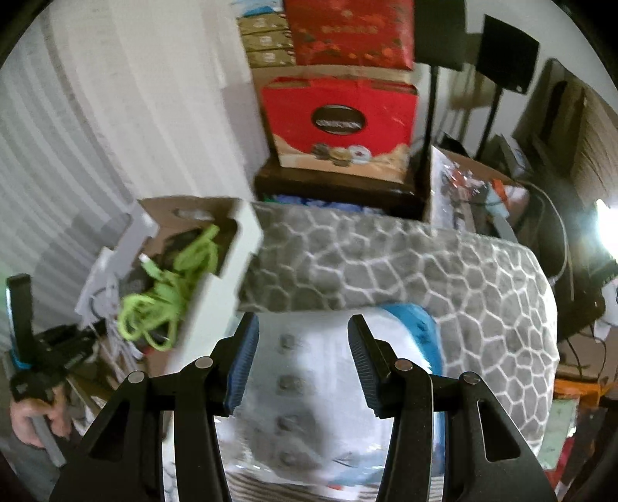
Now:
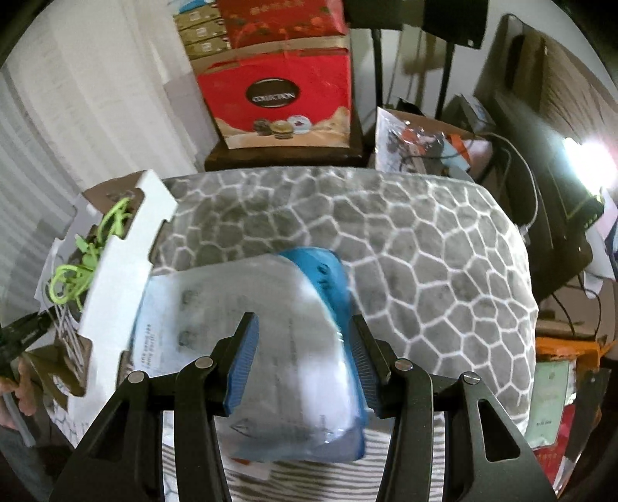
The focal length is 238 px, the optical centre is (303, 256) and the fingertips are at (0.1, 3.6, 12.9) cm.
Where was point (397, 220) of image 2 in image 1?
[471, 282]
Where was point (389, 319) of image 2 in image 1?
[462, 367]
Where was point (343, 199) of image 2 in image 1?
[430, 257]
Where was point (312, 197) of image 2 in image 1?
[405, 252]
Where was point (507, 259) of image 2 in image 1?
[543, 317]
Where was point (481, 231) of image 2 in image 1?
[528, 293]
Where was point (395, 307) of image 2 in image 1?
[467, 357]
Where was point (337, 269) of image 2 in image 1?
[431, 326]
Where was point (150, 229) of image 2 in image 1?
[240, 263]
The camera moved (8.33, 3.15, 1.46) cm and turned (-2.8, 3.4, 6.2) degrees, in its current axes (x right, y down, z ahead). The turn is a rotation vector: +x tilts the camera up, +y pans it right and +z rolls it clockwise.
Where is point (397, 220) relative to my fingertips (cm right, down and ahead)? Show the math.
In image 1: (471, 282)
Lens distortion: too large to triangulate
Depth: about 20.5 cm
Right of the camera: about 8.6 cm
Down from the camera: about -3.3 cm
From the fingertips = (right, down, depth) - fingertips = (8.6, -3.3, 20.5) - (0.1, 3.6, 12.9) = (8.5, -6.9, 7.6) cm
Would closing now pinch that exact spot? no
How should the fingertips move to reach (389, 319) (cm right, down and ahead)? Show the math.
In image 1: (462, 367)
Lens distortion: too large to triangulate
Depth: about 16.6 cm
Right of the camera: about 6.4 cm
Down from the camera: about 4.7 cm
From the fingertips = (right, down, depth) - fingertips = (6.4, 4.7, 16.6) - (0.1, 3.6, 12.9) = (6.3, 1.1, 3.7) cm
Would closing now pinch that exact spot? no
